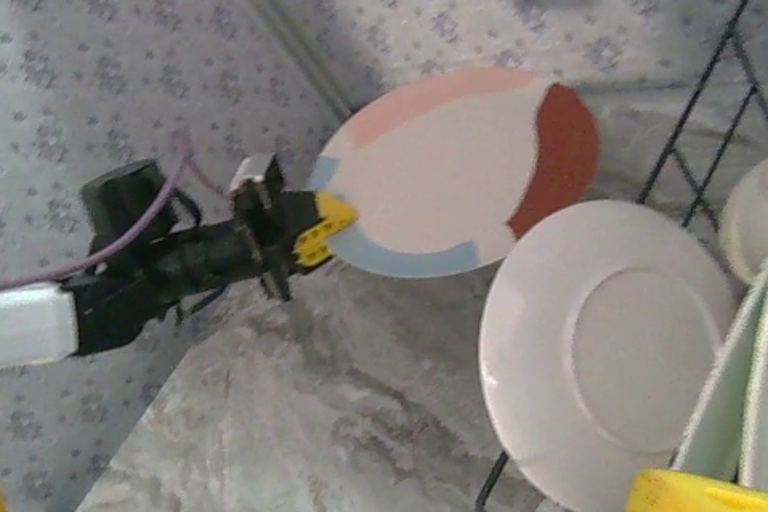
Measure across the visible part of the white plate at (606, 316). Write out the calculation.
Actual size ≈ 19.2 cm
Edges: (534, 485), (650, 210)
Apparent size = √((650 − 534)² + (485 − 210)²) = 298 px
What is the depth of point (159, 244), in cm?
53.7
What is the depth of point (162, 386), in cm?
89.7
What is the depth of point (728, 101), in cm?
57.0
